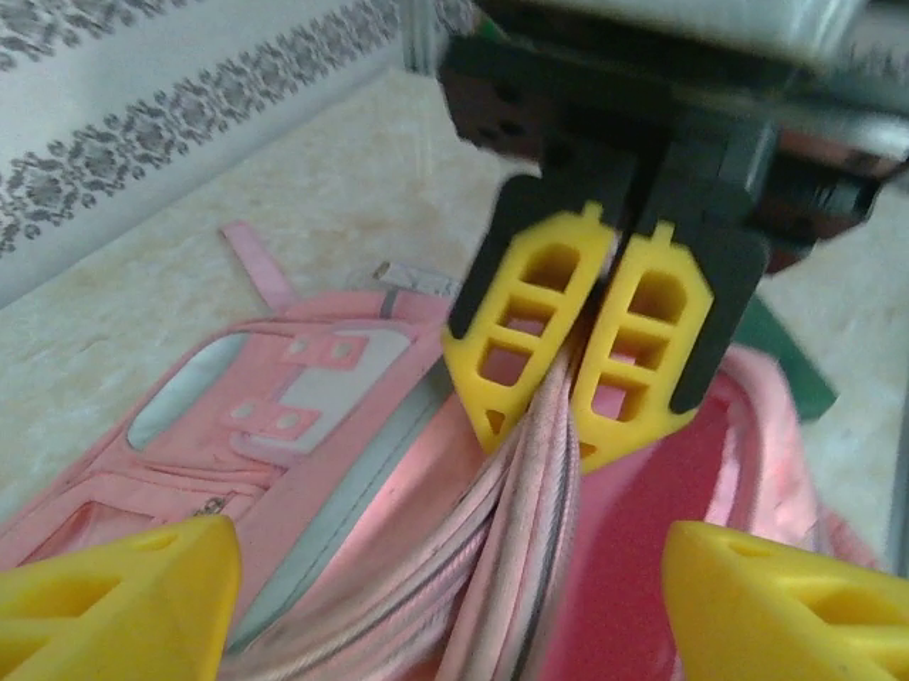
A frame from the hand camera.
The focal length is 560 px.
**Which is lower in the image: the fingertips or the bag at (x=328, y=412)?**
the fingertips

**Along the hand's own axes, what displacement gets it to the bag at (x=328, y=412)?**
left by 62 mm, down by 86 mm, forward by 175 mm

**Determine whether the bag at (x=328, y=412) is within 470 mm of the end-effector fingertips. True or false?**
true

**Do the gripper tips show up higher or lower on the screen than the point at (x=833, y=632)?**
higher

